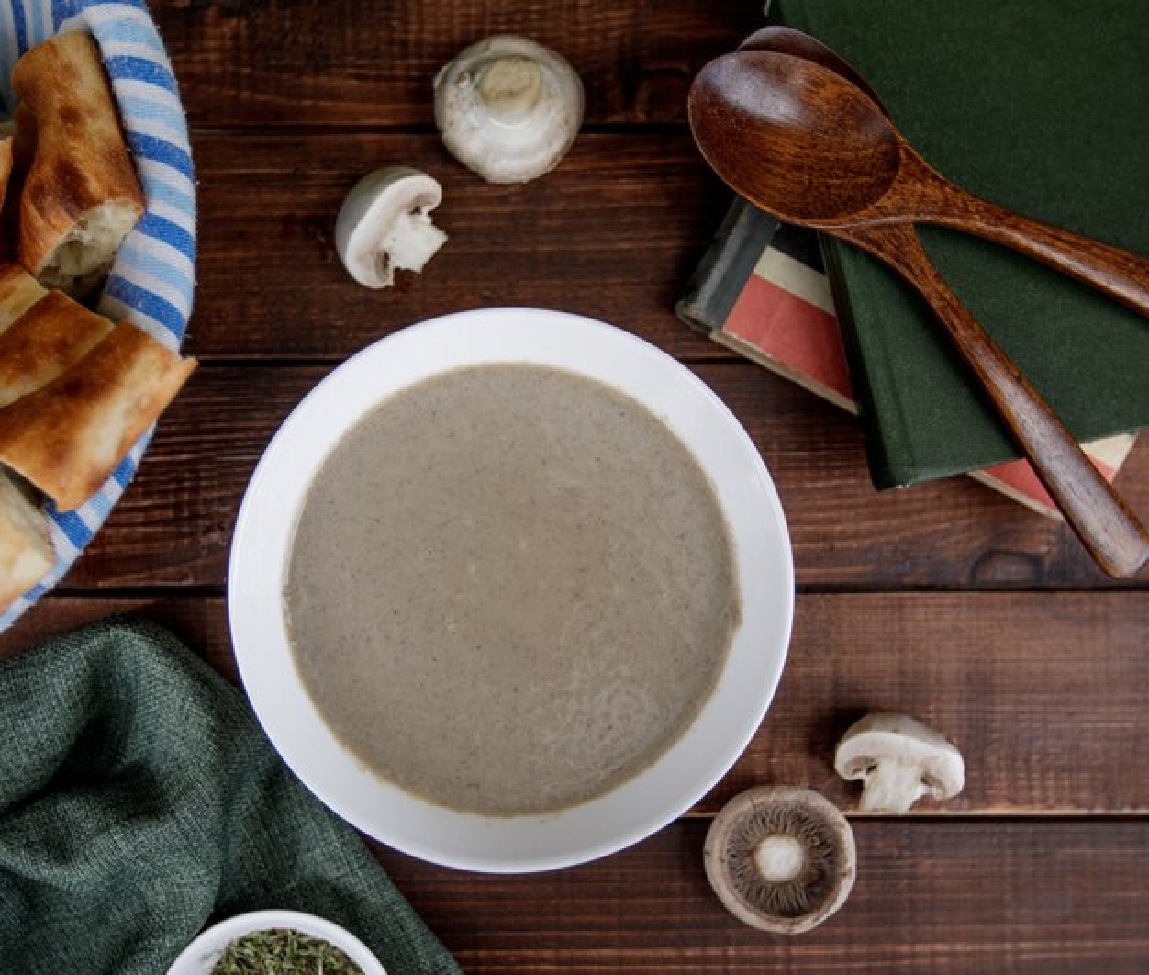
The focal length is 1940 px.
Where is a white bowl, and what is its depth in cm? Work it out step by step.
Pixel: (624, 799)
Opposite edges: (234, 617), (790, 568)
Size in the image = sqrt((790 - 234)**2 + (617 - 568)**2) = 558 px
Physical size ~ 18.4 cm
Distance = focal length * physical size / size in the image = 1940 * 18.4 / 558 = 64.0 cm
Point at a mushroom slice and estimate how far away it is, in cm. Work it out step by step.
Pixel: (780, 858)
Opposite edges: (714, 818), (847, 896)
Size in the image = sqrt((847 - 714)**2 + (896 - 818)**2) = 154 px
Physical size ~ 5.4 cm
Distance = focal length * physical size / size in the image = 1940 * 5.4 / 154 = 68.0 cm
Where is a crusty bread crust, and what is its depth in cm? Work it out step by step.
Pixel: (72, 158)
Opposite edges: (65, 33), (78, 292)
Size in the image = sqrt((78 - 65)**2 + (292 - 33)**2) = 259 px
Physical size ~ 7.9 cm
Distance = focal length * physical size / size in the image = 1940 * 7.9 / 259 = 59.2 cm
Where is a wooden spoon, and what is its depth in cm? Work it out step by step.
Pixel: (806, 54)
Opposite edges: (757, 30), (889, 112)
Size in the image = sqrt((889 - 757)**2 + (112 - 30)**2) = 155 px
Physical size ~ 5.0 cm
Distance = focal length * physical size / size in the image = 1940 * 5.0 / 155 = 62.6 cm
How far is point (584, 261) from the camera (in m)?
0.675
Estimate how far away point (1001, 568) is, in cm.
69.0
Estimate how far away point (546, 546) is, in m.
0.642
